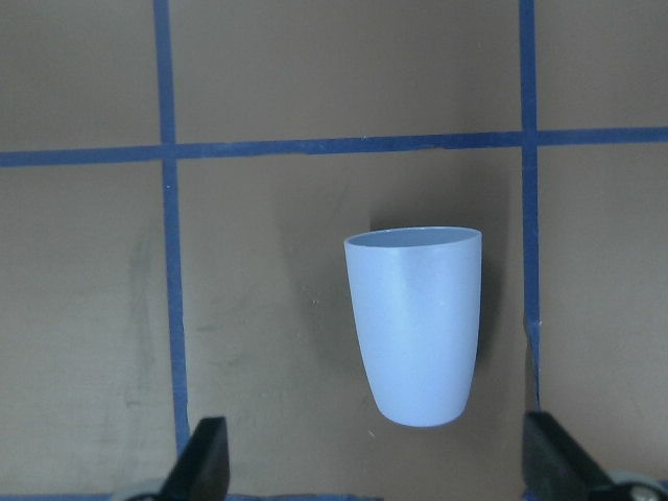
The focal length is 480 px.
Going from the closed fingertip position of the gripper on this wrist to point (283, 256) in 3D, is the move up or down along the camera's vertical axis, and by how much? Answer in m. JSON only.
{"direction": "up", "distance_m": 0.055}

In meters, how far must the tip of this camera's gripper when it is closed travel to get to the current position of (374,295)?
0.109

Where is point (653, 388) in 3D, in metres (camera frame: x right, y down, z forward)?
(0.216, 0.093, 0.326)

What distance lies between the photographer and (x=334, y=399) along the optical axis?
331 mm

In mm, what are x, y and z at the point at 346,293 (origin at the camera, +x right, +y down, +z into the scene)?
(7, 28, 326)

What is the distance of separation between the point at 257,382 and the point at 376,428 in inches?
3.44

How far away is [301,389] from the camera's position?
1.086 feet

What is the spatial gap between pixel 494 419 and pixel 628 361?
9.8 cm

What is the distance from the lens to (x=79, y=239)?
326 millimetres

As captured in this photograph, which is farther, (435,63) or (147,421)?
(147,421)

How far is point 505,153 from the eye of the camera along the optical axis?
317mm

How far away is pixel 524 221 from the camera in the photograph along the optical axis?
1.050 ft

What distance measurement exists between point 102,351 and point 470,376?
243 millimetres

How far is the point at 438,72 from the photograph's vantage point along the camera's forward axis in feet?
1.029

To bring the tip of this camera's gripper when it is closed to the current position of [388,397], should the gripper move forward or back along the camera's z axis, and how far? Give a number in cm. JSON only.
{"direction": "forward", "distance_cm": 11.8}

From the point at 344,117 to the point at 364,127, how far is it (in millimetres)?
15

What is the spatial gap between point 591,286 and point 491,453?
0.132m

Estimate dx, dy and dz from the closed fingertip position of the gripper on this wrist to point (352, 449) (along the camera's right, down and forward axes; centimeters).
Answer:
(-0.1, 7.8, 17.3)

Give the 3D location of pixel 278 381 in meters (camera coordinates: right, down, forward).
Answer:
(-0.039, 0.088, 0.331)

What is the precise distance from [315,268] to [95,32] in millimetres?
211

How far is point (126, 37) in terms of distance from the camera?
0.315 m

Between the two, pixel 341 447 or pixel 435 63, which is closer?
pixel 435 63

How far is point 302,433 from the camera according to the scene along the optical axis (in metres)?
0.333

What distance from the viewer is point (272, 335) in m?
0.329
